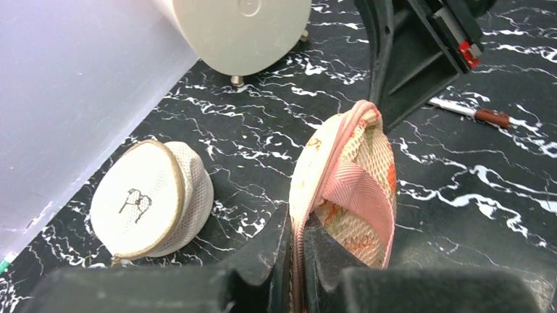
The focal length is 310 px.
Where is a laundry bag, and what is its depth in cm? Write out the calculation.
Pixel: (152, 201)
Endpoints: (99, 238), (202, 164)
Span in pixels = sqrt((202 - 99)^2 + (238 - 164)^2) = 127 px
Real span ≈ 16.8 cm
Depth = focal length * real span / span in pixels = 310 * 16.8 / 127 = 41.0 cm
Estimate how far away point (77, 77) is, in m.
0.549
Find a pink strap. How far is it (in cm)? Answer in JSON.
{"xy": [353, 191], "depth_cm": 15.3}
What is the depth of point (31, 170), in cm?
54.2
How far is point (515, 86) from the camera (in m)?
0.419
